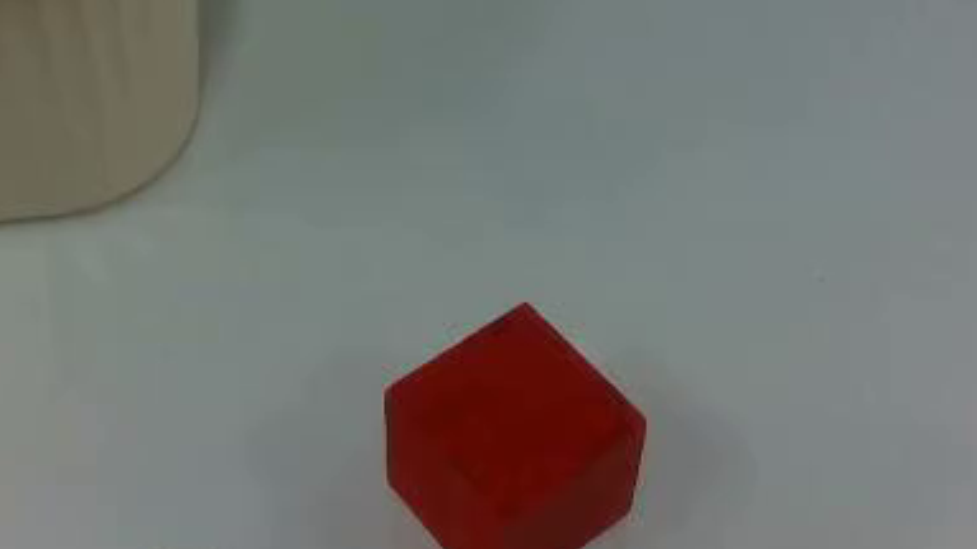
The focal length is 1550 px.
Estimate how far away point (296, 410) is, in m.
0.461
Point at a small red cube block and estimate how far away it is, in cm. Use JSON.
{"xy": [512, 443], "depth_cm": 39.2}
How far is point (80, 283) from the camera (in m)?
0.498
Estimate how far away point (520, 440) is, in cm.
39.2
